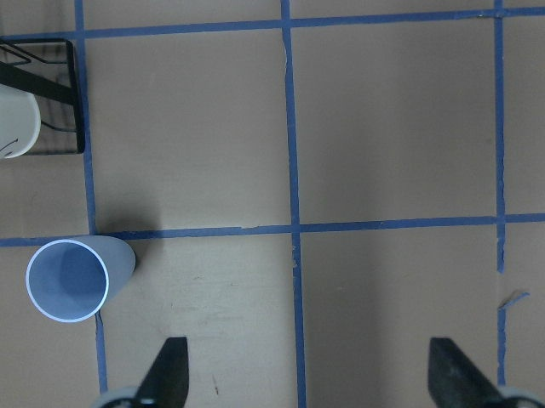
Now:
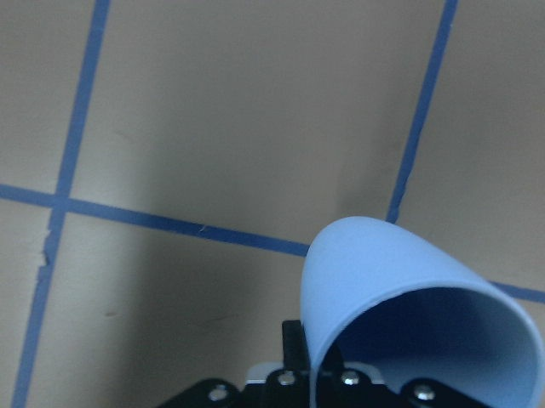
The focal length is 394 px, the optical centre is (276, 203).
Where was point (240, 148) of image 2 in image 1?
[404, 155]
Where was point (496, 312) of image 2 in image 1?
out of view
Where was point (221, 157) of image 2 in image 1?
[395, 164]
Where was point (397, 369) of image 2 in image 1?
out of view
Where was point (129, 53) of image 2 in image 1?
[328, 119]
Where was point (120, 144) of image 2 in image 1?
[335, 172]
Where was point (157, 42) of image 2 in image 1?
[342, 107]
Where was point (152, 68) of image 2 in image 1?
[342, 123]
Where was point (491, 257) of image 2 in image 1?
out of view
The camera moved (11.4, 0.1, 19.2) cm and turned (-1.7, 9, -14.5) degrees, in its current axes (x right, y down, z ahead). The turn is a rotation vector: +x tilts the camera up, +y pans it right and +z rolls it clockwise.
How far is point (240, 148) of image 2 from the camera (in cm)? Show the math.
In image 1: (404, 155)
Lens distortion: small
Corrected for the turn = (404, 155) rotated by (1.7, -9, 14.5) degrees = (348, 170)
Shift in x = 348 − 240 = 108 px
Pixels from centre = 348 − 276 = 72 px
Depth = (focal length × move right − pixels from centre × move ahead) / shift = (394 × 11.4 − 72 × 19.2) / 108 = (4491.6 − 1382.4) / 108 = 3109.2 / 108 = 28.8 cm
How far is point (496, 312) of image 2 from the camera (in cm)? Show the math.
In image 1: out of view, so can't triangulate
Estimated depth ≈ 14.9 cm
